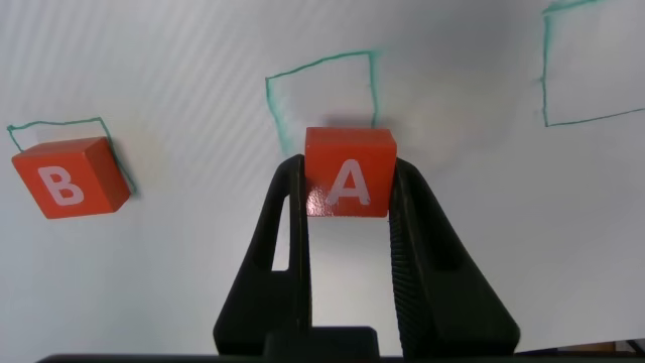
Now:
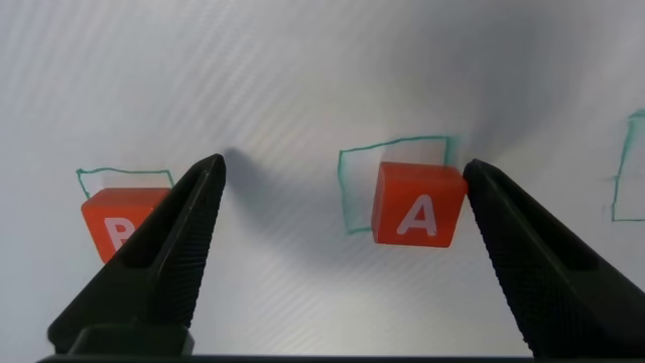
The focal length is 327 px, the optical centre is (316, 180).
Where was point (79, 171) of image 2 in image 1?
[10, 128]
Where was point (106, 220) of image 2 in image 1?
[40, 170]
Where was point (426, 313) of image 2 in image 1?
[382, 244]
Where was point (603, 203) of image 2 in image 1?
[534, 108]
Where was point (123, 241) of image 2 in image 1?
[62, 192]
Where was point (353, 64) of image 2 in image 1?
out of view
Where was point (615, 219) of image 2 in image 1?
[548, 124]
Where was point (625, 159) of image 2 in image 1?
[547, 59]
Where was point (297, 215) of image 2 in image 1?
[236, 152]
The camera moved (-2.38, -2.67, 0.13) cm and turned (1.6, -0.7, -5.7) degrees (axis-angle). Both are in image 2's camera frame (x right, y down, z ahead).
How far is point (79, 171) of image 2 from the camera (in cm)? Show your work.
Match in image 1: (10, 128)
Lens distortion: small
Without the rotation = (10, 128) rotated by (-1.6, 0.7, 5.7) degrees = (25, 108)
Shift in y = 108 - 171 = -63 px
Pixels from centre = 108 - 180 = -72 px
Depth = (focal length × move down - pixels from centre × move ahead) / shift = (327 × (-2.67) - (-72) × 0.13) / (-63) = (-873.09 - (-9.36)) / (-63) = -863.73 / (-63) = 13.7 cm
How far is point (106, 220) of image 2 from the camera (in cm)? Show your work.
Match in image 1: (40, 170)
Lens distortion: small
Without the rotation = (40, 170) rotated by (-1.6, 0.7, 5.7) degrees = (49, 152)
Shift in y = 152 - 220 = -68 px
Pixels from centre = 152 - 180 = -28 px
Depth = (focal length × move down - pixels from centre × move ahead) / shift = (327 × (-2.67) - (-28) × 0.13) / (-68) = (-873.09 - (-3.64)) / (-68) = -869.45 / (-68) = 12.8 cm
